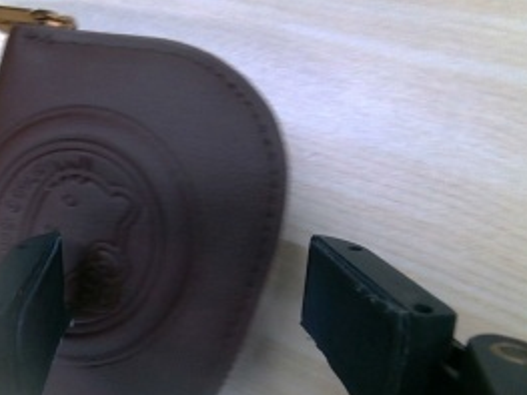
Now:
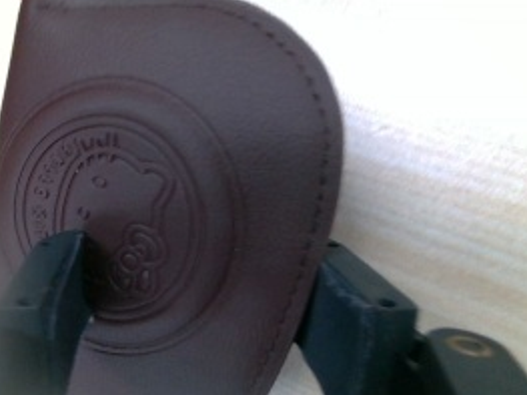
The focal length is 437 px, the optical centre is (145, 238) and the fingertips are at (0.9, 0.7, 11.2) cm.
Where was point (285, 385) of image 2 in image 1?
[233, 389]
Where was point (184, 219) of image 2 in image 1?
[146, 240]
